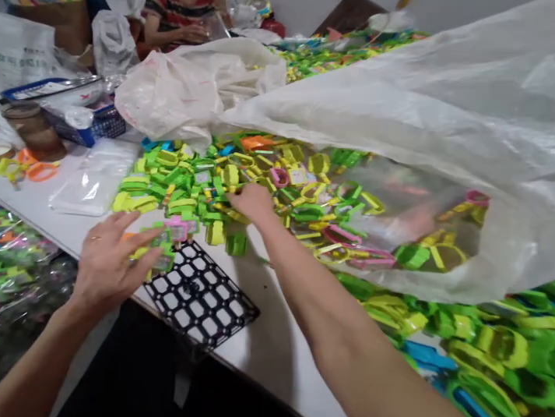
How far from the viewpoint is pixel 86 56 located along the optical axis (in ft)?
3.72

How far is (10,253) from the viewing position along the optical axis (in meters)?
0.38

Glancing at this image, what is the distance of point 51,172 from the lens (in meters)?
0.41

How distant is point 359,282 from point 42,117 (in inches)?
28.68

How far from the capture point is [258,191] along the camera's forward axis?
16.72 inches

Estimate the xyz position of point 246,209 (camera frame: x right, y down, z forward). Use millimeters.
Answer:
(-53, 2, 409)

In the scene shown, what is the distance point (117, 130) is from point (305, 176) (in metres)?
0.53

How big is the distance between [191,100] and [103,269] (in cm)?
46.3

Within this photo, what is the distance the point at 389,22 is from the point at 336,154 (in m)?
1.19

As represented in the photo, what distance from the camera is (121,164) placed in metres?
0.51

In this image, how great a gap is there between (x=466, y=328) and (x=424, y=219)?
197 millimetres

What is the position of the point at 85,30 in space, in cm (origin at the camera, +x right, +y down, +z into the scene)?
(-115.8, -147.1, 104.8)

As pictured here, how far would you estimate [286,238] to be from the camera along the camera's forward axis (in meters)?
0.36

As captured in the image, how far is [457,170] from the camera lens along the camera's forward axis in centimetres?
41.4

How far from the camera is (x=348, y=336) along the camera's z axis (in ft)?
0.90

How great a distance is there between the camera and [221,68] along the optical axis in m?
0.57

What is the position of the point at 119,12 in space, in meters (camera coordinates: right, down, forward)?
(-0.965, -1.654, 1.106)
